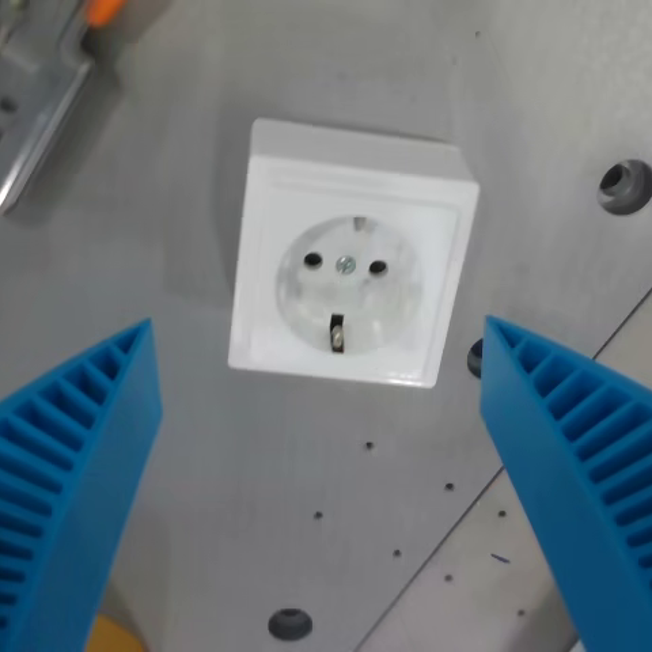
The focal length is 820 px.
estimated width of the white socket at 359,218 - 6.0 cm
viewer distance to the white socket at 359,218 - 22.4 cm
